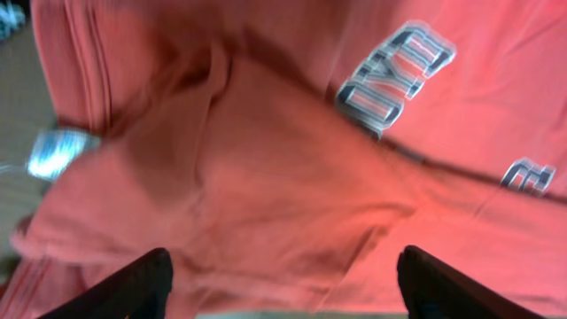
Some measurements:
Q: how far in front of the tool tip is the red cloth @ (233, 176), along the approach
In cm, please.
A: 6.1 cm or so.
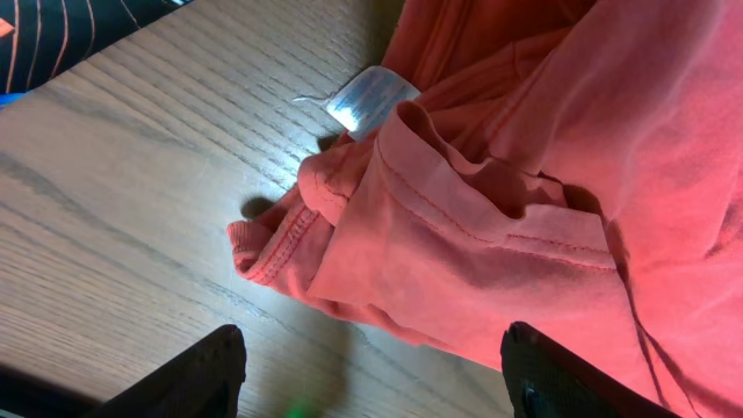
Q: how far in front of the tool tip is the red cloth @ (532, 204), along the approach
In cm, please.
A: 4.3 cm or so.
